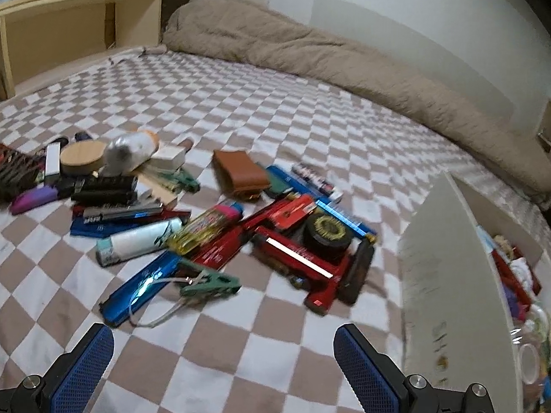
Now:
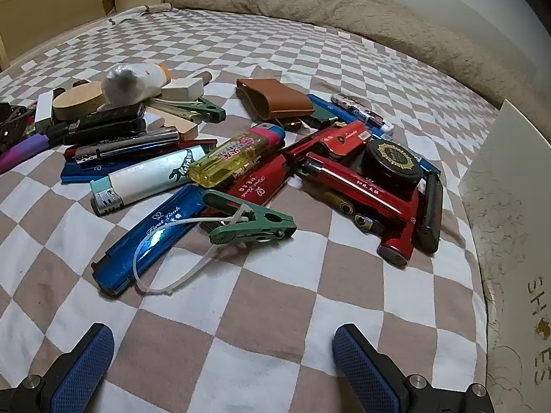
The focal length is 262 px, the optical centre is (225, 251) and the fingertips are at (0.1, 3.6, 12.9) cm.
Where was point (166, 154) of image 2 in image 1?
[153, 222]
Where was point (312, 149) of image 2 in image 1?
[262, 223]
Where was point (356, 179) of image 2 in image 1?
[293, 248]
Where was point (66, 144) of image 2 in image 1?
[73, 200]
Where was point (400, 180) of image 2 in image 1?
[329, 248]
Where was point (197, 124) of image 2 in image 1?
[177, 195]
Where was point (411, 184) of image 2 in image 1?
[340, 249]
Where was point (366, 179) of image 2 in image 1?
[301, 247]
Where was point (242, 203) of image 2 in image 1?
[203, 269]
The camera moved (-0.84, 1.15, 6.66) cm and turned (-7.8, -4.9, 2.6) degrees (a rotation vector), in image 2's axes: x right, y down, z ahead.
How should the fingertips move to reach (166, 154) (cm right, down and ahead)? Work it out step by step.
Same point in image 1: (153, 222)
Lens distortion: too large to triangulate
Depth ~ 16.5 cm
Right of the camera ~ -3.9 cm
Down from the camera ~ -6.6 cm
From the fingertips = (right, down, depth) - fingertips = (-3.9, -6.6, 16.5) - (0.1, 3.6, 12.9) = (-4.0, -10.2, 3.6) cm
Between the fingers? no
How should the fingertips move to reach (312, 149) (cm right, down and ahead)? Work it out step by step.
Same point in image 1: (262, 223)
Lens distortion: too large to triangulate
Depth ~ 17.5 cm
Right of the camera ~ 6.5 cm
Down from the camera ~ -7.5 cm
From the fingertips = (right, down, depth) - fingertips = (6.5, -7.5, 17.5) - (0.1, 3.6, 12.9) = (6.4, -11.1, 4.6) cm
Between the fingers? no
